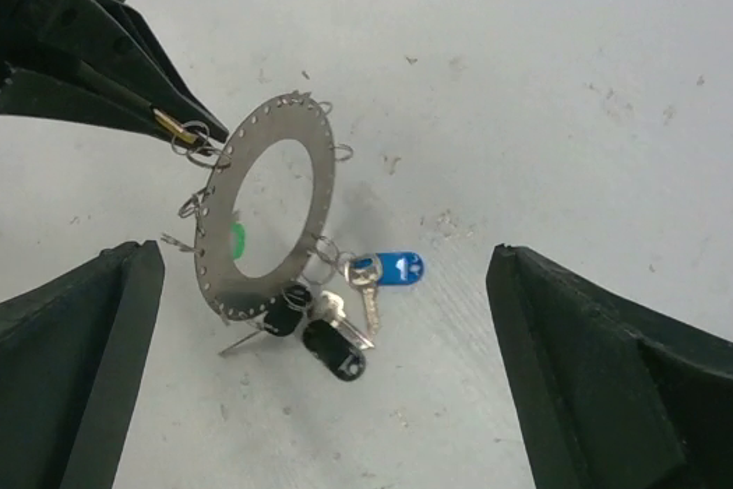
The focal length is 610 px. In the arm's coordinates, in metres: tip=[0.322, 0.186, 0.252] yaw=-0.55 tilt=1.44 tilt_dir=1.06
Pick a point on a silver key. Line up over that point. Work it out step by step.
Silver key: at (328, 303)
Where the gripper would land: (463, 431)
Gap right in the image ≈ -0.081 m
Gap up in the image ≈ 0.086 m
Image right, in the arm's axes = (cos(yaw), sin(yaw)) = (cos(-0.55), sin(-0.55)) = (0.853, -0.523)
Image up, in the arm's axes = (-sin(yaw), cos(yaw)) = (0.523, 0.853)
Move = gap right × image right + gap up × image up = -0.081 × (0.853, -0.523) + 0.086 × (0.523, 0.853) = (-0.024, 0.116) m
New position = tip + move = (0.322, 0.186) + (-0.024, 0.116) = (0.298, 0.302) m
Length of the move = √((-0.024)² + 0.116²) = 0.118 m
Lined up before the move (within 0.02 m)? 0.118 ≥ 0.02, so no
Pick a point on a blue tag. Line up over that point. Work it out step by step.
Blue tag: at (402, 263)
Where the gripper would land: (463, 431)
Gap right in the image ≈ -0.027 m
Gap up in the image ≈ 0.105 m
Image right, in the arm's axes = (cos(yaw), sin(yaw)) = (cos(-0.55), sin(-0.55)) = (0.853, -0.523)
Image up, in the arm's axes = (-sin(yaw), cos(yaw)) = (0.523, 0.853)
Move = gap right × image right + gap up × image up = -0.027 × (0.853, -0.523) + 0.105 × (0.523, 0.853) = (0.032, 0.104) m
New position = tip + move = (0.322, 0.186) + (0.032, 0.104) = (0.354, 0.290) m
Length of the move = √(0.032² + 0.104²) = 0.109 m
Lined up before the move (within 0.02 m)? 0.109 ≥ 0.02, so no
